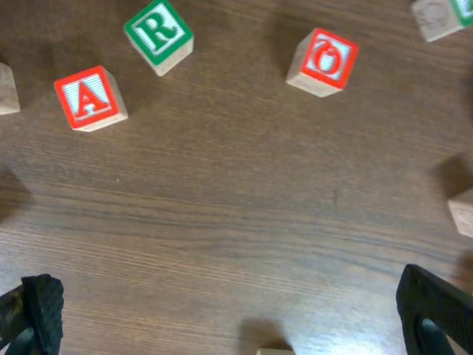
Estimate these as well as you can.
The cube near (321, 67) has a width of 3.8 centimetres.
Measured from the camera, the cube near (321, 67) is 19.9 centimetres away.
